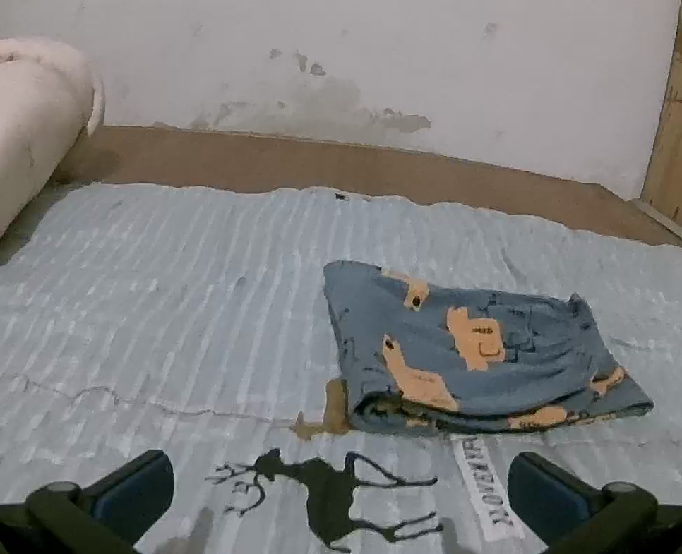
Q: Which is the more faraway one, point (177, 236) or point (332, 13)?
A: point (332, 13)
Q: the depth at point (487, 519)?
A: 232 mm
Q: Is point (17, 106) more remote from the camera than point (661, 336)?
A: yes
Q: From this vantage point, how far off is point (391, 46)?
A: 1421 mm
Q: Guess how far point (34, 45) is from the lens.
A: 753 mm
